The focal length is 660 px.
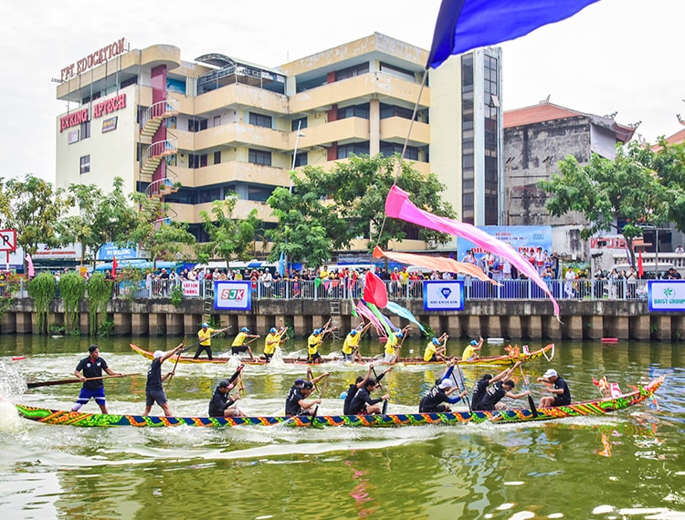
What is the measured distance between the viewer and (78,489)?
10.8m

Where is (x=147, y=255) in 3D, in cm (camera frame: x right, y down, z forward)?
(-1359, -29, 4603)

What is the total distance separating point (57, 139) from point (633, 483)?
191 feet

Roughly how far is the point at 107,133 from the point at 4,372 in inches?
1286

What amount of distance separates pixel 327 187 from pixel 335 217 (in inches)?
80.9

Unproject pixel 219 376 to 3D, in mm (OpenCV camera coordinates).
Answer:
(-4162, 3946, 22375)

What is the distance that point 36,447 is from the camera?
13109mm

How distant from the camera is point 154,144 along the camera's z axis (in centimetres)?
4938

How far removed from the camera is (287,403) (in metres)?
14.6

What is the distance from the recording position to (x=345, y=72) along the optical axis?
4884cm

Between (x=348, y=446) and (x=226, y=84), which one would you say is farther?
(x=226, y=84)

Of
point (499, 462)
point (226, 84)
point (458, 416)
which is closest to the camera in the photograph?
point (499, 462)

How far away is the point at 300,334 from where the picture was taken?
32750 millimetres

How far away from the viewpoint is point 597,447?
43.1 feet

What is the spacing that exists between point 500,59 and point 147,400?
37780mm

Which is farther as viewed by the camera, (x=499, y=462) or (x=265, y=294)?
(x=265, y=294)

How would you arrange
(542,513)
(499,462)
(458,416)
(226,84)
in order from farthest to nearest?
(226,84)
(458,416)
(499,462)
(542,513)

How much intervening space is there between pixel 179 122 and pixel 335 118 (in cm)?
1295

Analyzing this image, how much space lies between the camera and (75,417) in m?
14.3

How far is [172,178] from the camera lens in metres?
50.5

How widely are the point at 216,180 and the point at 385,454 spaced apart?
4034 centimetres

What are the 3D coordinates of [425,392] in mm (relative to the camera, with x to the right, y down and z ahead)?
(2400, 3858, 19172)

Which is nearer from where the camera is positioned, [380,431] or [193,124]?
[380,431]
